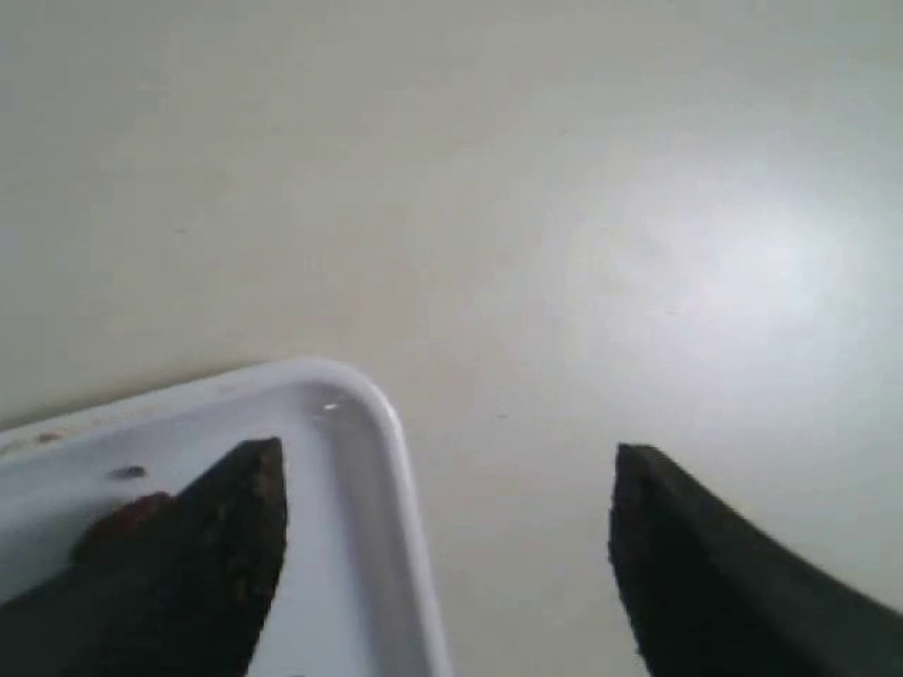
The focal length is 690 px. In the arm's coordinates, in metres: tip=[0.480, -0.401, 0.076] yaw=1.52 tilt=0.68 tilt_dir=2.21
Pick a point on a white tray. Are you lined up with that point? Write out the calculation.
White tray: at (356, 610)
Spot straight below the gripper: (287, 435)
Gap right in the image ≈ 0.022 m
Gap up in the image ≈ -0.051 m
Image right, in the arm's axes = (cos(yaw), sin(yaw)) = (cos(1.52), sin(1.52)) = (0.051, 0.999)
Image up, in the arm's axes = (-sin(yaw), cos(yaw)) = (-0.999, 0.051)
Move = gap right × image right + gap up × image up = 0.022 × (0.051, 0.999) + (-0.051) × (-0.999, 0.051) = (0.052, 0.019) m
Goal = tip + move = (0.480, -0.401) + (0.052, 0.019) = (0.532, -0.382) m
Distance to move = √(0.052² + 0.019²) = 0.055 m
Lined up (within 0.02 m)? 0.055 ≥ 0.02, so no
